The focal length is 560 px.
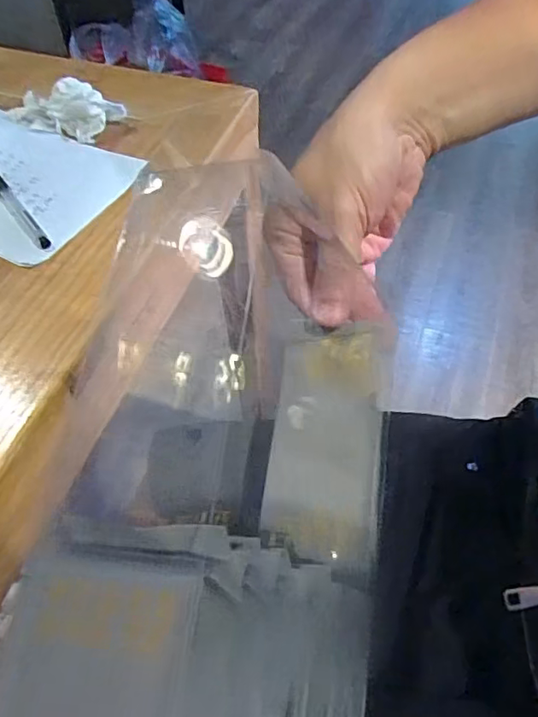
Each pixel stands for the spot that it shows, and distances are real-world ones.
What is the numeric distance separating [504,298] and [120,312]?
119.3 centimetres

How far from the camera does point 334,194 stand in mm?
291

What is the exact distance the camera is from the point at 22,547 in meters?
0.367

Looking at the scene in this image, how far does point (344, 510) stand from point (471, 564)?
156 mm

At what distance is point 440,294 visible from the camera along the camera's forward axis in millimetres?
1365

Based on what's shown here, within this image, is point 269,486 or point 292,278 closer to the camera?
point 269,486

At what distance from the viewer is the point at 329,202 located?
0.292 m

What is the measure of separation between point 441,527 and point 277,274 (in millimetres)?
214

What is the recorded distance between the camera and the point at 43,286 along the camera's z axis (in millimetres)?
412

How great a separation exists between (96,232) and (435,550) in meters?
0.344

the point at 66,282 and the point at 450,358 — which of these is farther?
the point at 450,358

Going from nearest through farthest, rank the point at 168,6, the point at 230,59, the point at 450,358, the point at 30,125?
the point at 30,125, the point at 450,358, the point at 168,6, the point at 230,59

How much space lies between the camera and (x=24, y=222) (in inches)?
17.75

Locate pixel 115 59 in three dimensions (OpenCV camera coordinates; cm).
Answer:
(-47.0, -91.9, 170.7)

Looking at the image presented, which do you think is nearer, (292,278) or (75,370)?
(292,278)

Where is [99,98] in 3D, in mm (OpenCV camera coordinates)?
(-157, -242, 518)

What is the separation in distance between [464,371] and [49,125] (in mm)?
982

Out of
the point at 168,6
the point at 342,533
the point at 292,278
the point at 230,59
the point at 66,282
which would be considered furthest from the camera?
the point at 230,59

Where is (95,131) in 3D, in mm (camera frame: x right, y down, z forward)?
(-163, -213, 522)

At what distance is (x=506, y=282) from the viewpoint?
1.400 metres

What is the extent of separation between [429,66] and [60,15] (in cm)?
200.3

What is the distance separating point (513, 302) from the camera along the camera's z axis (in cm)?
137.4

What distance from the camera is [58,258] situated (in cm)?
42.8
